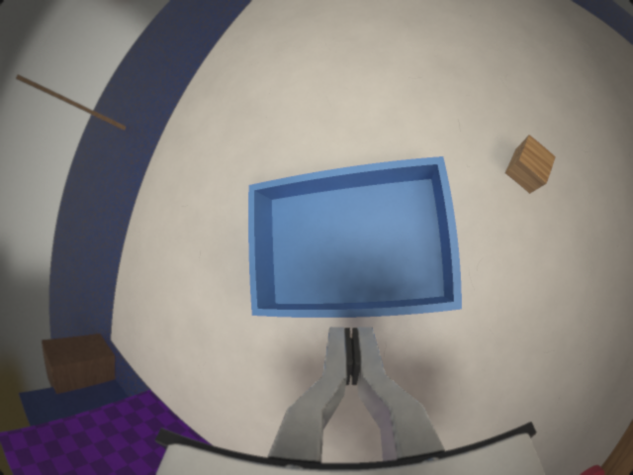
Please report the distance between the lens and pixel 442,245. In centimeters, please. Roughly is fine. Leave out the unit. 17
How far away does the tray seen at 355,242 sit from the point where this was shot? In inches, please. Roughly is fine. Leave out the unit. 8
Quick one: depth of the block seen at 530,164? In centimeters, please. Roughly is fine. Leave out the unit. 13
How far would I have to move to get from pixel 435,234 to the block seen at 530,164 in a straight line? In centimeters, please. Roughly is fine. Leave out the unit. 10
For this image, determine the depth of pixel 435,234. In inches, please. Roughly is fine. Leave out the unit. 7
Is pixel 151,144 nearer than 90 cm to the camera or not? No.
